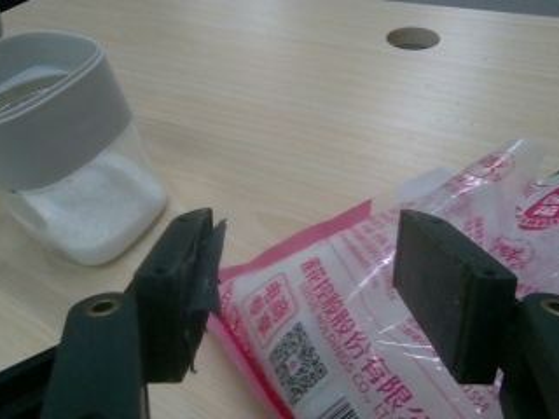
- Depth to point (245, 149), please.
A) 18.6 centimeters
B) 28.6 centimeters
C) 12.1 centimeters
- B
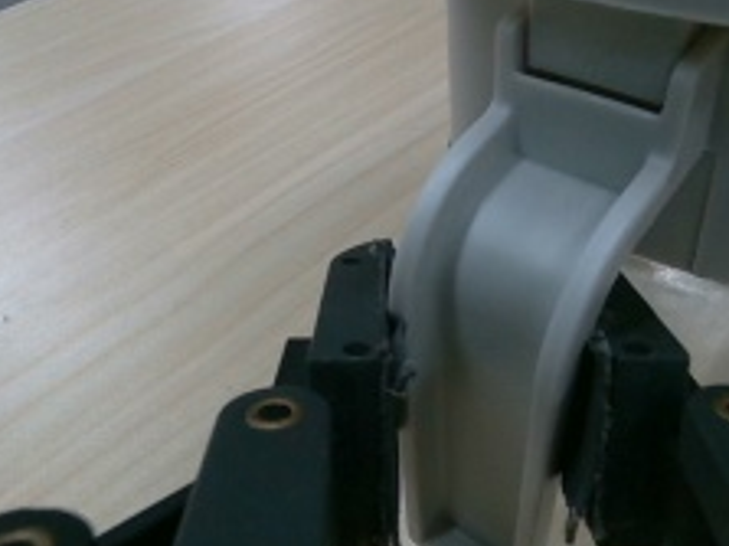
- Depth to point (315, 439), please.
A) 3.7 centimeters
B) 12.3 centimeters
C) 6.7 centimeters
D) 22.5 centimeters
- C
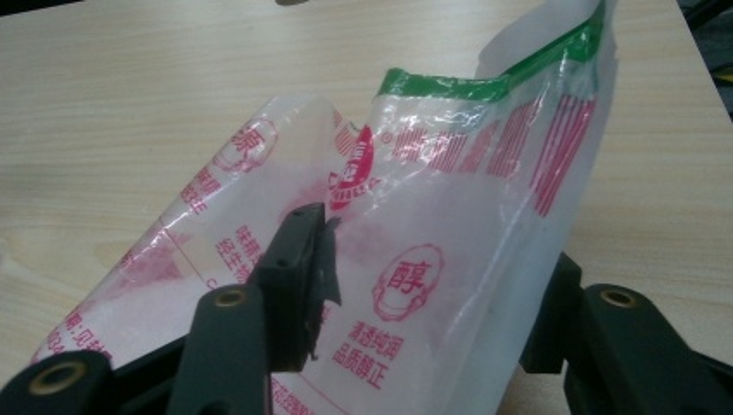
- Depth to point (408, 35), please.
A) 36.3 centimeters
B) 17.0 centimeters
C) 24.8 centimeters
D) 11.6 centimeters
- C
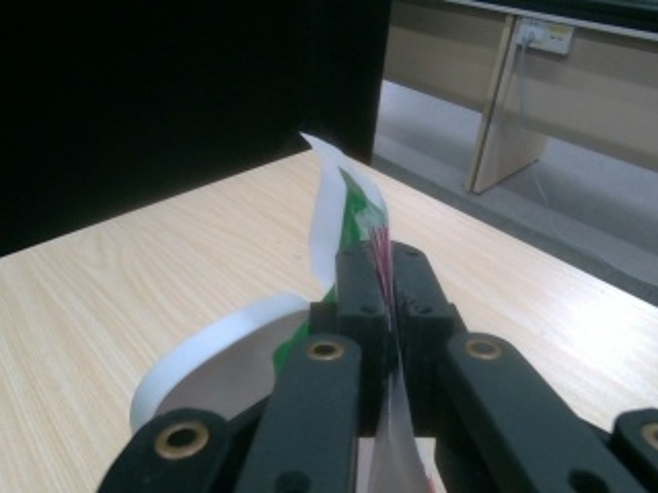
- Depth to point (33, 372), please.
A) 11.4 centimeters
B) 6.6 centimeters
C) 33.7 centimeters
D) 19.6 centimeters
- C
